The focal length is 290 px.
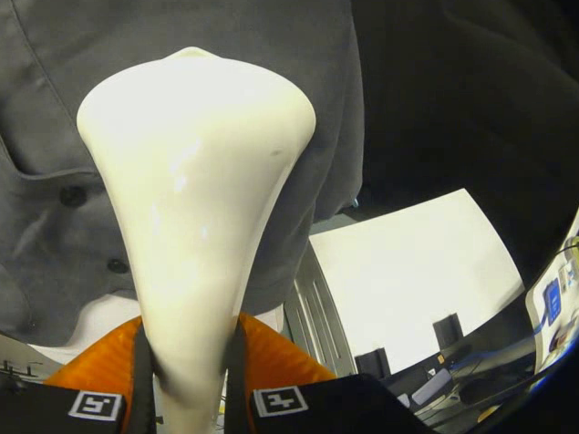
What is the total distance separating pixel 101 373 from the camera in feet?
0.224

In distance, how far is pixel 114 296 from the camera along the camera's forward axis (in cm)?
22.2

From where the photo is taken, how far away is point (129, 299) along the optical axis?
0.752 ft

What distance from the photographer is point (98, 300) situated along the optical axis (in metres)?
0.216

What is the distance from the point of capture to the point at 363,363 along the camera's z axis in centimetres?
51.5

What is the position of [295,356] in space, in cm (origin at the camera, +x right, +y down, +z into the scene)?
(0.7, 5.8, 9.7)

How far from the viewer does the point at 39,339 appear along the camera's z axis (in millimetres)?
199

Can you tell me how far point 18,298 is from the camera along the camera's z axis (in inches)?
6.24

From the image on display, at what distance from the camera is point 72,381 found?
0.059m

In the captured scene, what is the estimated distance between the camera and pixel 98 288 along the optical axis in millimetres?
201
